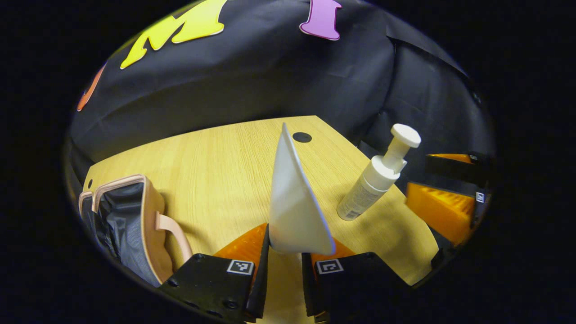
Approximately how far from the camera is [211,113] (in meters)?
0.35

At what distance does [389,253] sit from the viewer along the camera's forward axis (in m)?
0.15

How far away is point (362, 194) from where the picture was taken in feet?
0.51

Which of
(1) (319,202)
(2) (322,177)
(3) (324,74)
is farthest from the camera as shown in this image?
(3) (324,74)

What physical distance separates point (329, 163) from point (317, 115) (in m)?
0.27

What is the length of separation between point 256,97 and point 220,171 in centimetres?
25.9

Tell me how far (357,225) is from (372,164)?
5.25 inches

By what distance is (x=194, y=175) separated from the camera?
0.815 ft

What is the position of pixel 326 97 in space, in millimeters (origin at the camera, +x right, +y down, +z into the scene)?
(136, -265, 442)

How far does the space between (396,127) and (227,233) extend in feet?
0.86

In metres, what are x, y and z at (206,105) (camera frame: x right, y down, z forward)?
(-0.225, -0.183, 0.321)

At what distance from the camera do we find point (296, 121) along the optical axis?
18.03 inches

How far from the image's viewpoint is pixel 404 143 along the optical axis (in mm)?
102

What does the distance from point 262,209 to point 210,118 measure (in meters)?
0.33

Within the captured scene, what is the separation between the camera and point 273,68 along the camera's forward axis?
0.32 m

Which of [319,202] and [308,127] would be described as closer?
[319,202]

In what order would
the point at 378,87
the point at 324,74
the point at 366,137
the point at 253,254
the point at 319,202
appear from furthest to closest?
the point at 366,137 → the point at 378,87 → the point at 324,74 → the point at 319,202 → the point at 253,254

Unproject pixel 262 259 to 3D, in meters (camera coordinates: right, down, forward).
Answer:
(-0.017, 0.074, 0.075)

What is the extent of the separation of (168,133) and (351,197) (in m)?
0.50

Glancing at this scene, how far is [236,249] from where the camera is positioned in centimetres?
8.5

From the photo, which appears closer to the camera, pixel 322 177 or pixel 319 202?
pixel 319 202

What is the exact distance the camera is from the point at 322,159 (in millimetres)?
322
